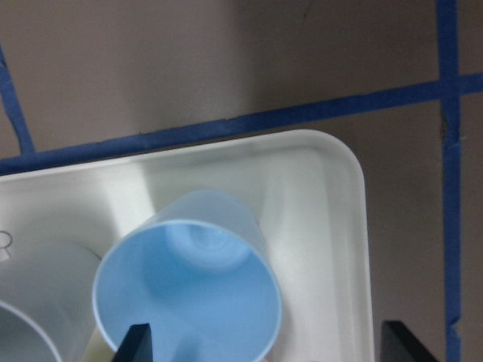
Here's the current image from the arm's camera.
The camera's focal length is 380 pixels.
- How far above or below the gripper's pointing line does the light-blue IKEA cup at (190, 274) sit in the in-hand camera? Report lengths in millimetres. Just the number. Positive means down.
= -3
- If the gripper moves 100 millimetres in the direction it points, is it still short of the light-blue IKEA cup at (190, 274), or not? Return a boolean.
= False
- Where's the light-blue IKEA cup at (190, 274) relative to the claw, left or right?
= left
